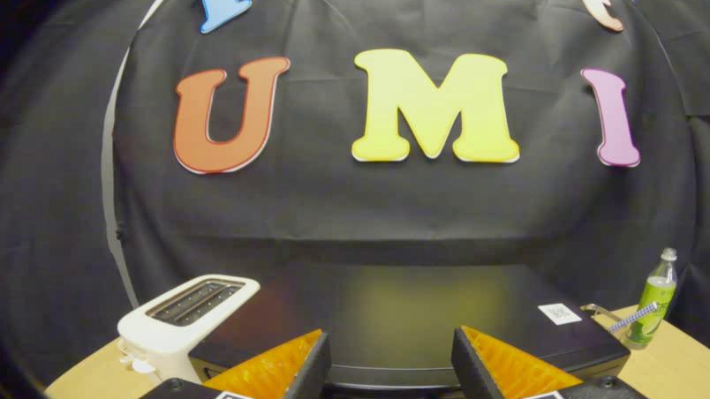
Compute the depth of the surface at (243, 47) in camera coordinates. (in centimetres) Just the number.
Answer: 61
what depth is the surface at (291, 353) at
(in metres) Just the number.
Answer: 0.12
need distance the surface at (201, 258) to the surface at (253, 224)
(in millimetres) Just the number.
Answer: 182
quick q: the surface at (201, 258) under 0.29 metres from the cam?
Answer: No.
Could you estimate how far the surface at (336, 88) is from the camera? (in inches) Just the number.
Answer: 23
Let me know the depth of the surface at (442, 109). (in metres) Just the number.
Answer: 0.56
